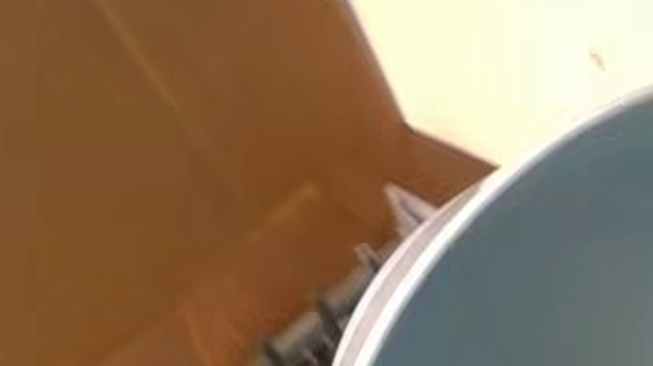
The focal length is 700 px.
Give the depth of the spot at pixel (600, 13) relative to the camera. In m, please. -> 0.460
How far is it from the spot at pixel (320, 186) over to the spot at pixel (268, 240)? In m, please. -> 0.091
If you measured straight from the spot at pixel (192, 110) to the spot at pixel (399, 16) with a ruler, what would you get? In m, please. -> 0.234
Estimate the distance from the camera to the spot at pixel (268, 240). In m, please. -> 0.800
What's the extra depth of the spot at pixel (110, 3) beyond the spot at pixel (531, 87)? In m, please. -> 0.094
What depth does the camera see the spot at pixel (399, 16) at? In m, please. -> 0.694
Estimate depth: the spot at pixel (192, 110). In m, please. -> 0.741
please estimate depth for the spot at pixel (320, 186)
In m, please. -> 0.831
